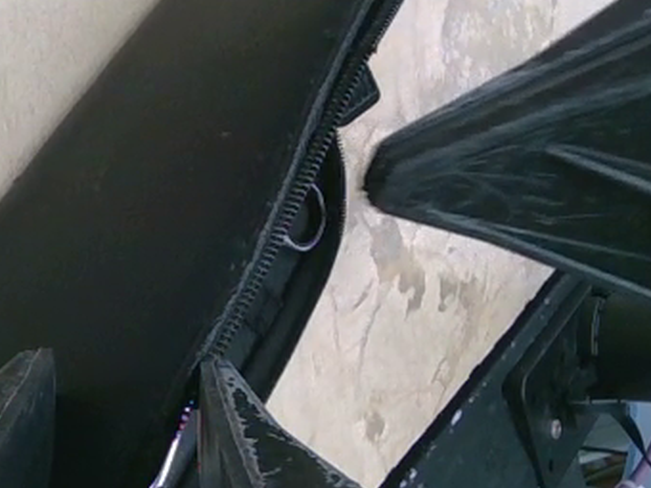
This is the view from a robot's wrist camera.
more distant of point 284,194 / point 134,441: point 284,194
distance from camera to point 368,127 (centimetres): 35.3
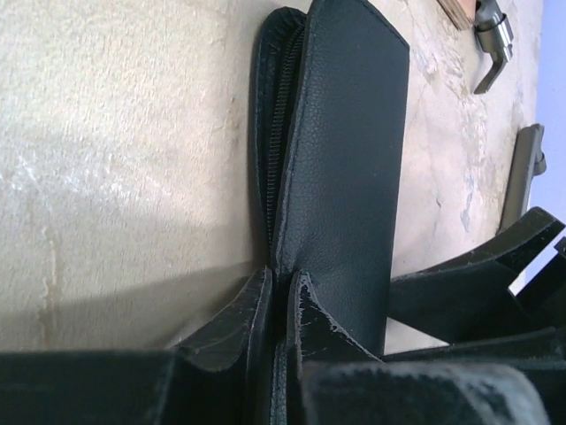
more distant of point 294,75 / point 313,311: point 294,75
distance from camera to point 539,372 (centimetres): 15.7
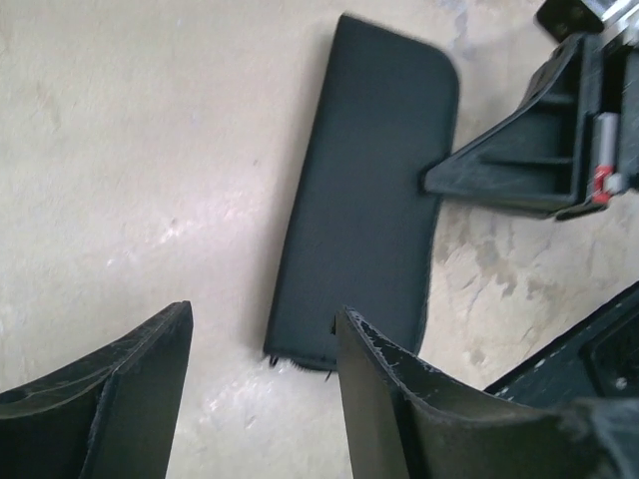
distance from camera to point 95,175 (centimetres): 21.4
